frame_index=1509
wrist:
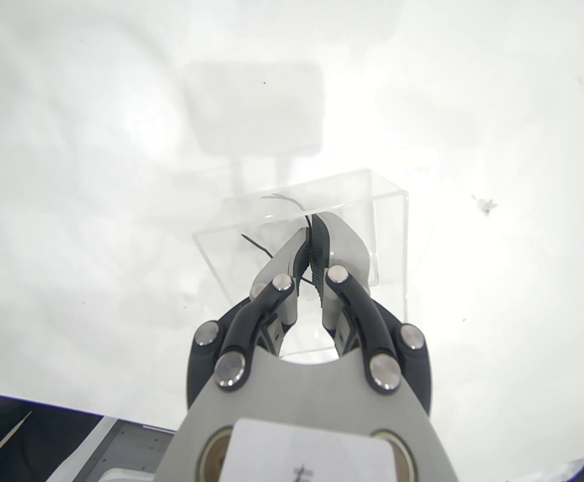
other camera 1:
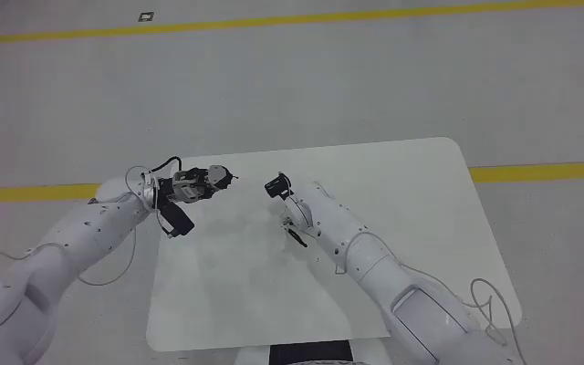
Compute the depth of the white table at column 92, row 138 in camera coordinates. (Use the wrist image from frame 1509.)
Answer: About 0.112 m.
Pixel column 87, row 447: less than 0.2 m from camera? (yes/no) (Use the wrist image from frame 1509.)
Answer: No.
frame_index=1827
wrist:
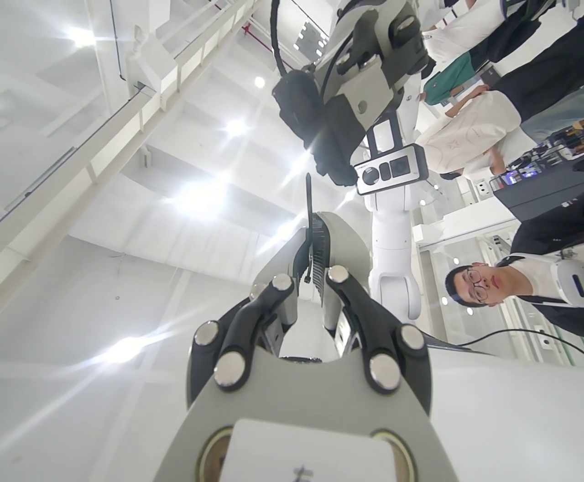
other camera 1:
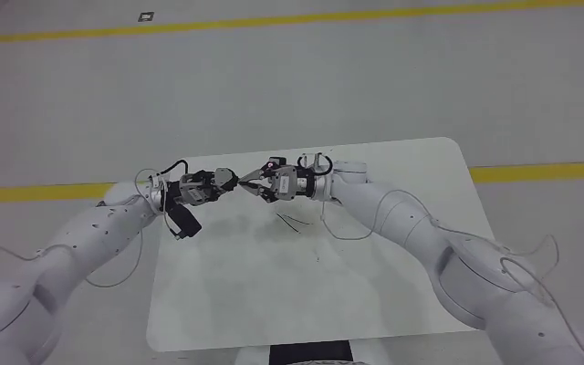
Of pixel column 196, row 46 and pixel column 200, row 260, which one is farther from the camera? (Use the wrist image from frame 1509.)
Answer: Pixel column 200, row 260.
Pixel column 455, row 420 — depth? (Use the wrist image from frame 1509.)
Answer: About 0.257 m.
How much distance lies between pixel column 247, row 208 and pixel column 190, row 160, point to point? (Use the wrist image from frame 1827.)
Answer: About 1.765 m.
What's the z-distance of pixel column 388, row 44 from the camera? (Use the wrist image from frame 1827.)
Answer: About 0.117 m.
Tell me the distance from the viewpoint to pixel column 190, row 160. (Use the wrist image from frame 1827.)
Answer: About 4.947 m.
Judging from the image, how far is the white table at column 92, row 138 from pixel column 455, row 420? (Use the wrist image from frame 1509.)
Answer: About 0.448 m.
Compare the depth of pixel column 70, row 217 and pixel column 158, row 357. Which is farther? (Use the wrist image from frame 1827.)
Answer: Pixel column 158, row 357.
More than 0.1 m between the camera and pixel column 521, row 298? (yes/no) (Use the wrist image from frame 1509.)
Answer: Yes.
